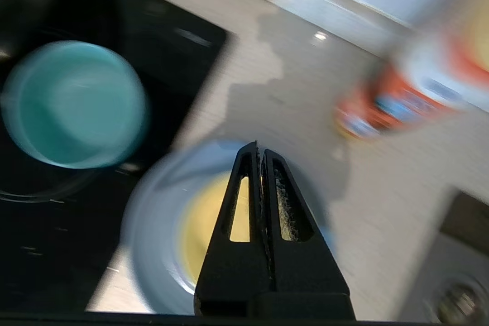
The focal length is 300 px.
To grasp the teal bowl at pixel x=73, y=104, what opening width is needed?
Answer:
11 cm.
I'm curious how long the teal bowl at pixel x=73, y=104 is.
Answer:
16 cm.
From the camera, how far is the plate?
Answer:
29 cm.
